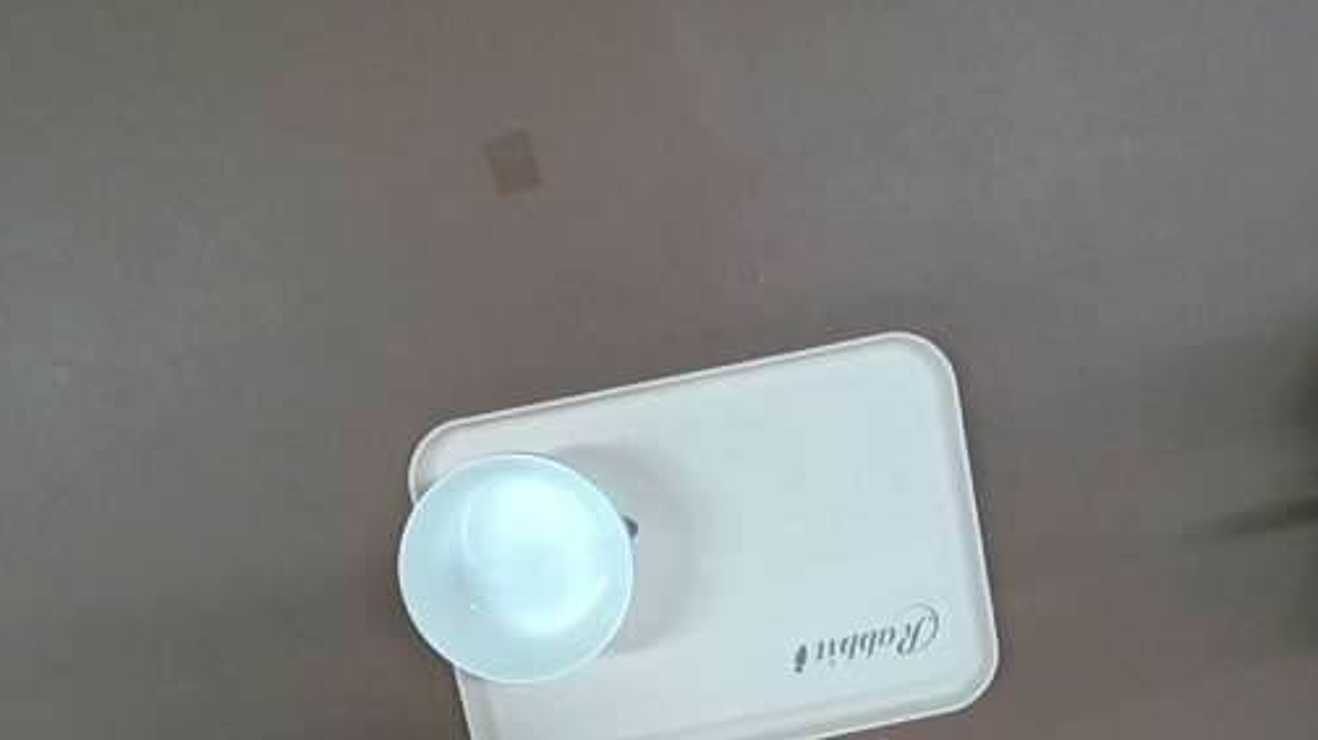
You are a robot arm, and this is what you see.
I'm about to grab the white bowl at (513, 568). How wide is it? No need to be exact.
12 centimetres
